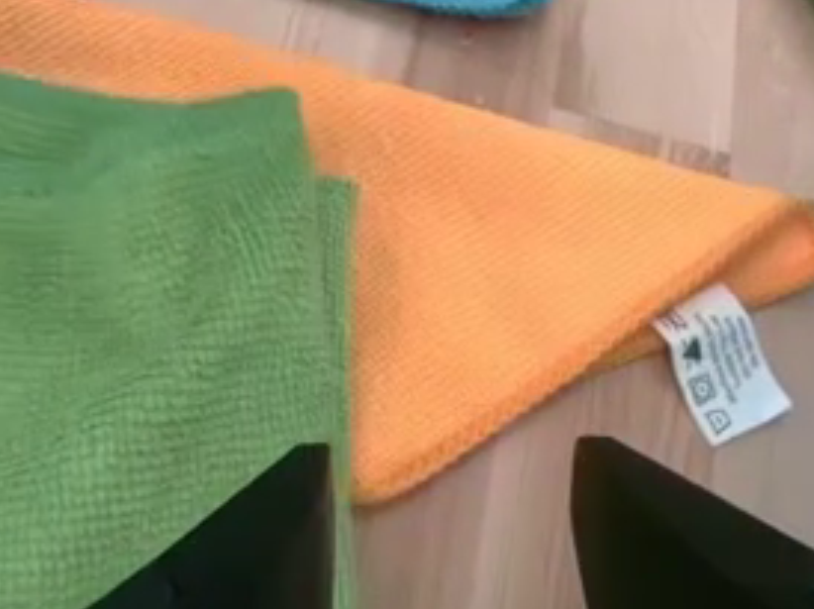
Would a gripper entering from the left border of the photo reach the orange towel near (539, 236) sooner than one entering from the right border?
No.
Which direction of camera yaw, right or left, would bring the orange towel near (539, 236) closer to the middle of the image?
Right.
